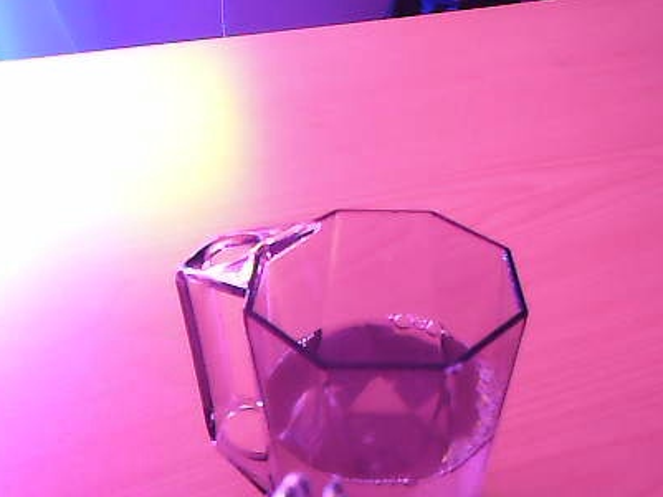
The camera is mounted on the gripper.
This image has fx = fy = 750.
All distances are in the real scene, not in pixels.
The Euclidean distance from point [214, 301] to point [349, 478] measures 67 mm.
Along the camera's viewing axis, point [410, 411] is 195 mm out.
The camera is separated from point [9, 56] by 1844 mm.
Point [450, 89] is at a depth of 620 mm.
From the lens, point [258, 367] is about 211 mm away.
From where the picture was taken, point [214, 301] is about 235 mm away.
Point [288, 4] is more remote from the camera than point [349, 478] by 1802 mm.
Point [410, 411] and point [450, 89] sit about 467 mm from each other.
